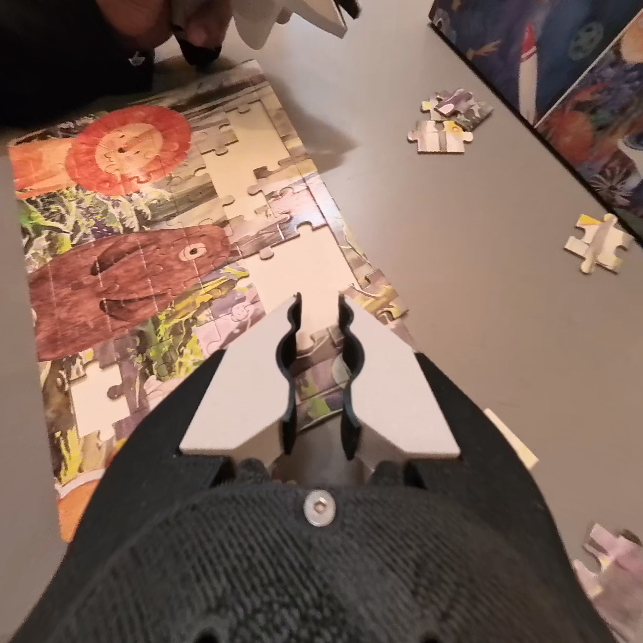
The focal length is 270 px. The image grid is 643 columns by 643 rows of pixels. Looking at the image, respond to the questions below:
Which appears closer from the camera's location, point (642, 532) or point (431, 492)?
point (431, 492)

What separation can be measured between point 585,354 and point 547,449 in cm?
6.1

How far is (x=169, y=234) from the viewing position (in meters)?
0.191

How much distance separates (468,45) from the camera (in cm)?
22.3

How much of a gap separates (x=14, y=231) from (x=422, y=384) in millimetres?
293

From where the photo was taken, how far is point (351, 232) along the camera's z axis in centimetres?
18.8

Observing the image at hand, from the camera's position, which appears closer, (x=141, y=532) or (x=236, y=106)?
(x=141, y=532)

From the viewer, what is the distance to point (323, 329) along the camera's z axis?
0.552ft

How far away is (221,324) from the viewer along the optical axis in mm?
171

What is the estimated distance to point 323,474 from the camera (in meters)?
0.145

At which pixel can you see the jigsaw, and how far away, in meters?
[139,243], 0.190 meters

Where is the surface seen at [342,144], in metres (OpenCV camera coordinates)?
(0.016, -0.138, 0.210)

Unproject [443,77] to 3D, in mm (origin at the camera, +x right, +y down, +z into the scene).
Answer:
(102, -205, 226)

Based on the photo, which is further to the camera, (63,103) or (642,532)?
(63,103)

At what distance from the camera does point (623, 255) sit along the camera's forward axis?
17.5 centimetres

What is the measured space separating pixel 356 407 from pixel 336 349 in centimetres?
9.0

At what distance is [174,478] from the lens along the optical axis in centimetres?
5.8
